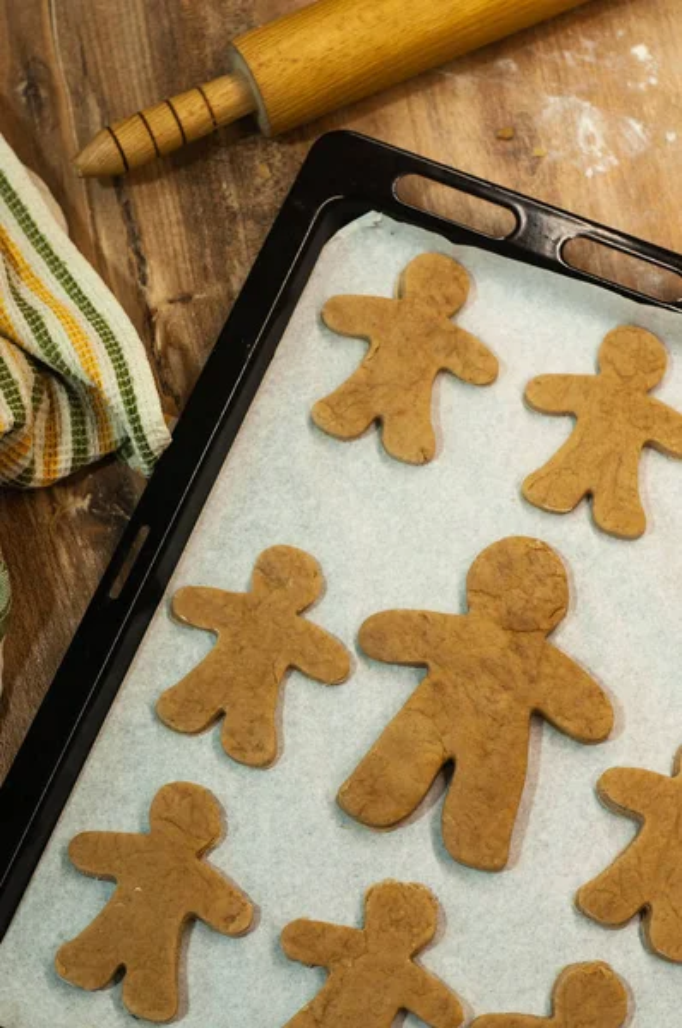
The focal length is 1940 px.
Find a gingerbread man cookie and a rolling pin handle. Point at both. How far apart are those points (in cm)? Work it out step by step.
Gingerbread man cookie: at (475, 703), depth ≈ 81.6 cm
Rolling pin handle: at (167, 125), depth ≈ 90.2 cm
Difference in the image plane ≈ 29.5 cm
Depth difference = 90.2 - 81.6 = 8.6 cm
Straight-line distance = √(difference in the image plane² + depth difference²) = √(29.5² + 8.6²) = 30.7 cm
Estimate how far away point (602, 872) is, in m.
0.796
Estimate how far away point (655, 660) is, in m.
0.828
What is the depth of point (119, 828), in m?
0.809
